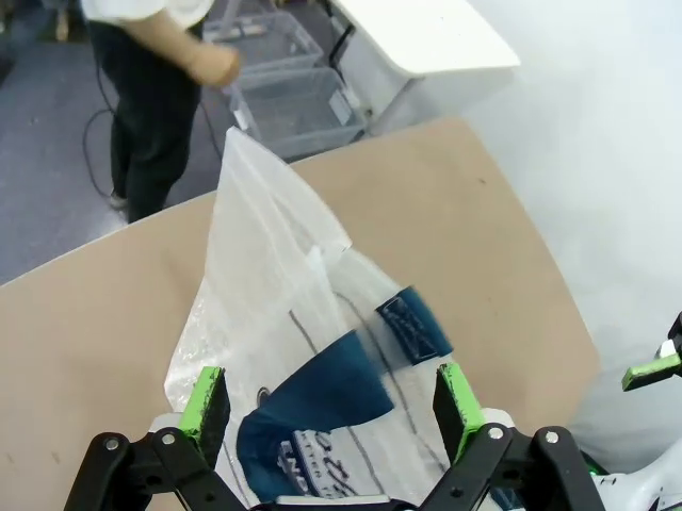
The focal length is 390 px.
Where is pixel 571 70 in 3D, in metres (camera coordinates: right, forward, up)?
(0.708, 0.933, 0.583)

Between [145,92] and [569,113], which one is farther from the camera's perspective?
[569,113]

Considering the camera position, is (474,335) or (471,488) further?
(474,335)

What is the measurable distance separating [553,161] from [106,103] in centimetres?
173.5

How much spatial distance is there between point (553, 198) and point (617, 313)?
1.597 ft

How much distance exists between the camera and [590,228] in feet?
3.672

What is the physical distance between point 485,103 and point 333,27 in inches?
40.32

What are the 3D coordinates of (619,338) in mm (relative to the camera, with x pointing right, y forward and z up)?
(1039, 1156, -288)

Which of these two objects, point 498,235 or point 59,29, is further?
point 59,29

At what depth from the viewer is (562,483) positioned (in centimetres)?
7.2

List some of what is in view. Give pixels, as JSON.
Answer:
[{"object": "shopping bag", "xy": [272, 289]}, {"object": "navy handle", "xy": [321, 393]}]

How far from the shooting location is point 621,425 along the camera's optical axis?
1011 millimetres

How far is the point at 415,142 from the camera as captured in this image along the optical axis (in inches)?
23.75

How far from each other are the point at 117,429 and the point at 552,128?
1336 millimetres

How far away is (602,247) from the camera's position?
110.9cm

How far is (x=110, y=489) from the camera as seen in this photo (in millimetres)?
71

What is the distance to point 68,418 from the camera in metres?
0.295

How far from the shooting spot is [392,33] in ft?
2.270
